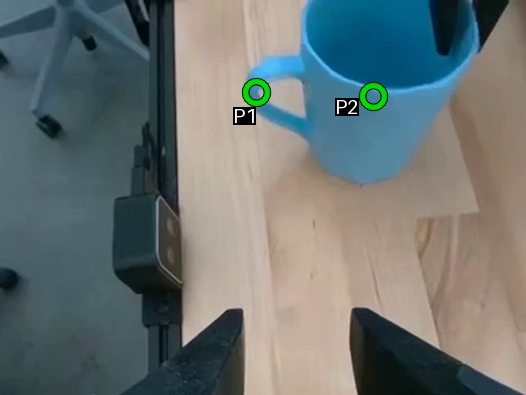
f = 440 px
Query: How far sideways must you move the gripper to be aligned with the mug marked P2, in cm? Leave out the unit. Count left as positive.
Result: -4.3
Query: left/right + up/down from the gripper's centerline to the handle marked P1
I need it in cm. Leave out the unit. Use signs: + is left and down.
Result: [1.2, -5.1]
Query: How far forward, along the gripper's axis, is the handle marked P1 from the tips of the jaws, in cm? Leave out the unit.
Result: 15.3
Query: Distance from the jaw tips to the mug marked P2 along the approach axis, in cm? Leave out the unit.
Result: 12.2
